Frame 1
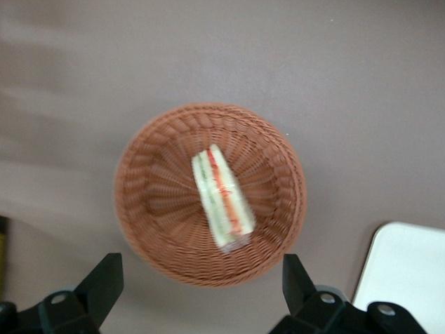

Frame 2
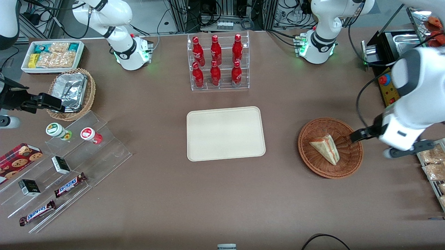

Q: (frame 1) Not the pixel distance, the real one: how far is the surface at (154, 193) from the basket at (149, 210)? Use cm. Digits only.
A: 3.0
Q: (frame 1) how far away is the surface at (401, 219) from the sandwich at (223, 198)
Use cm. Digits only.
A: 32.8
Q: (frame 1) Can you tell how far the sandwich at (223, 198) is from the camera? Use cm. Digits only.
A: 36.7
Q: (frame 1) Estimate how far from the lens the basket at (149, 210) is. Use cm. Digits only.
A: 46.5
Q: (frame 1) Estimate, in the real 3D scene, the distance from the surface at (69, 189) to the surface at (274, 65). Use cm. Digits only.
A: 40.7
